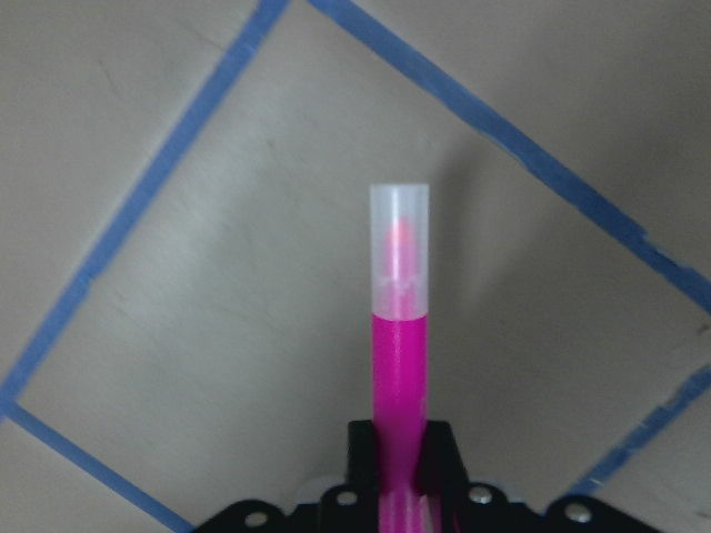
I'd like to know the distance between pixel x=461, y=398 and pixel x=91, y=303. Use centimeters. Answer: around 17.7 centimeters
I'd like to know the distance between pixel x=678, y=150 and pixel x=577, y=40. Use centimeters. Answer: around 6.0 centimeters
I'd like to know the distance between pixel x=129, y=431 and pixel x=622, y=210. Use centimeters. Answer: around 24.8 centimeters
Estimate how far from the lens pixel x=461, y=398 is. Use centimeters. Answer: around 23.5 centimeters
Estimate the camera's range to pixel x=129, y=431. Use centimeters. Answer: around 25.3 centimeters
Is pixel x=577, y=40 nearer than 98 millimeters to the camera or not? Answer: no
